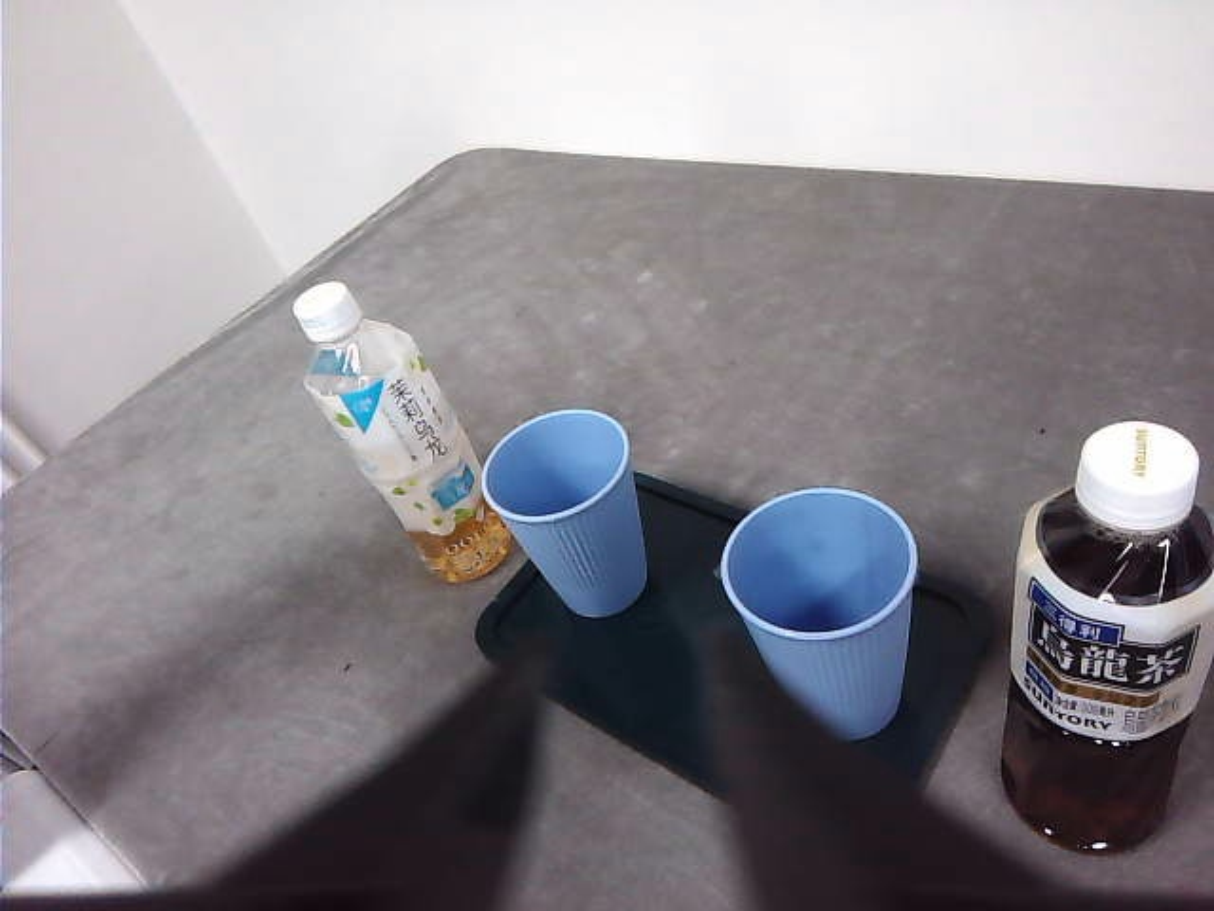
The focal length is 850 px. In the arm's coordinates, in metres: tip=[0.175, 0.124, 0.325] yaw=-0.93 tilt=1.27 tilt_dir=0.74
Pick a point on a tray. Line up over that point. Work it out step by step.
Tray: pixel (949, 627)
Where the gripper would land: below the picture
Offset right in the picture ~ 0.091 m
Offset up in the picture ~ 0.214 m
Picture right, in the arm's axes = (cos(yaw), sin(yaw)) = (cos(-0.93), sin(-0.93)) = (0.598, -0.802)
Picture up, in the arm's axes = (-sin(yaw), cos(yaw)) = (0.802, 0.598)
Move = offset right * picture right + offset up * picture up = 0.091 * (0.598, -0.802) + 0.214 * (0.802, 0.598) = (0.226, 0.055) m
Target = tip + move = (0.175, 0.124) + (0.226, 0.055) = (0.401, 0.179) m
Distance to move = sqrt(0.226**2 + 0.055**2) = 0.233 m
Lined up already (within 0.02 m)? 0.233 >= 0.02, so no
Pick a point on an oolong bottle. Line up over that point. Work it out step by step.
Oolong bottle: pixel (1110, 646)
Where the gripper would land: below the picture
Offset right in the picture ~ 0.107 m
Offset up in the picture ~ 0.082 m
Picture right, in the arm's axes = (cos(yaw), sin(yaw)) = (cos(-0.93), sin(-0.93)) = (0.598, -0.802)
Picture up, in the arm's axes = (-sin(yaw), cos(yaw)) = (0.802, 0.598)
Move = offset right * picture right + offset up * picture up = 0.107 * (0.598, -0.802) + 0.082 * (0.802, 0.598) = (0.130, -0.037) m
Target = tip + move = (0.175, 0.124) + (0.130, -0.037) = (0.305, 0.087) m
Distance to move = sqrt(0.130**2 + (-0.037)**2) = 0.135 m
Lined up already (within 0.02 m)? 0.135 >= 0.02, so no
